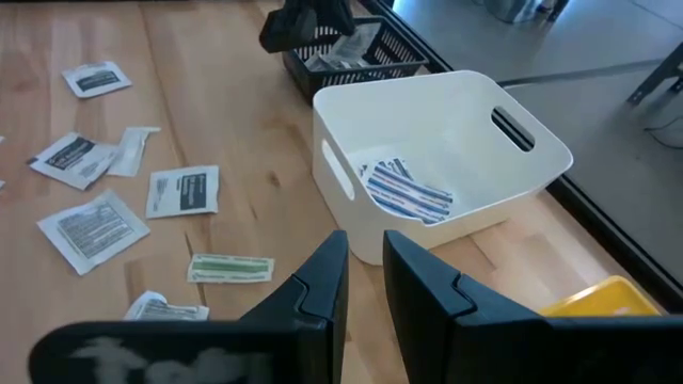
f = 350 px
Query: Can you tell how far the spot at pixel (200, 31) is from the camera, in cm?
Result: 46.0
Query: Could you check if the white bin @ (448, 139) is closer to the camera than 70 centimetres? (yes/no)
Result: Yes.
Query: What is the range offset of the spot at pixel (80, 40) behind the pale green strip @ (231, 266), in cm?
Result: 14.3
